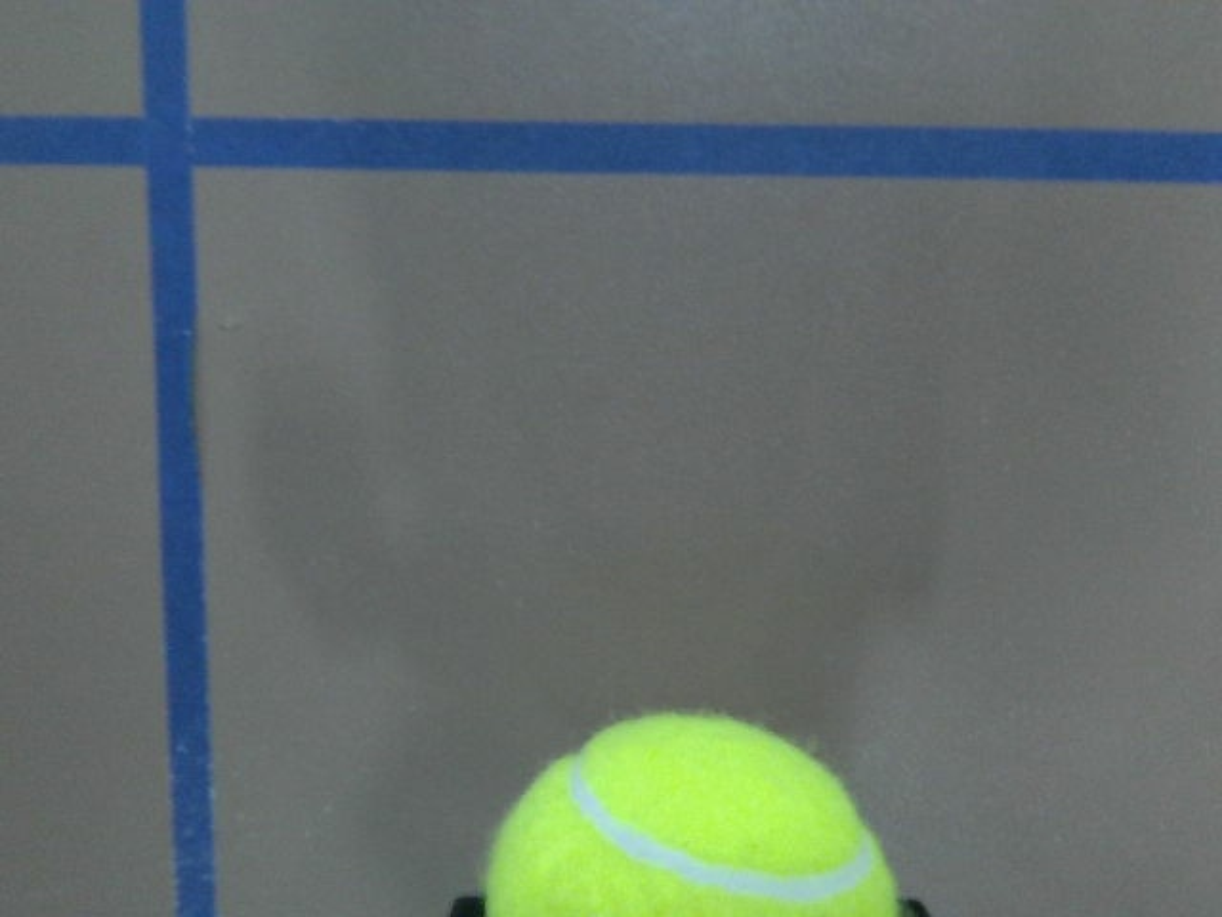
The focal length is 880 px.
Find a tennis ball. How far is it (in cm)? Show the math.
Position in the image: (680, 812)
Endpoints: (508, 814), (856, 814)
Apparent size = 856 - 508 = 348 px
Actual size ≈ 5.9 cm
Depth = focal length * actual size / apparent size = 880 * 5.9 / 348 = 14.9 cm
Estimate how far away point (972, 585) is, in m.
0.192
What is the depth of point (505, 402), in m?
0.192
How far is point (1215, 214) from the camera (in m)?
0.182
